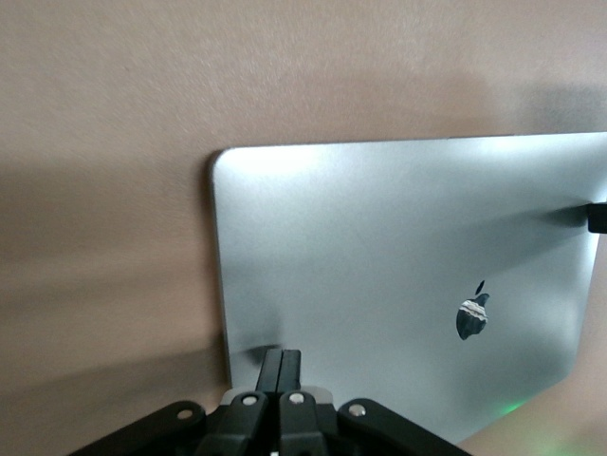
additional distance the lid seen at (397,275) beyond pixel (126,262) ... 60 millimetres.
pixel (517,148) distance from lens ... 219 millimetres.
pixel (505,278) camera depth ... 245 millimetres.
pixel (437,284) depth value ... 214 millimetres.
lens-to-pixel (282,52) distance ... 145 millimetres.
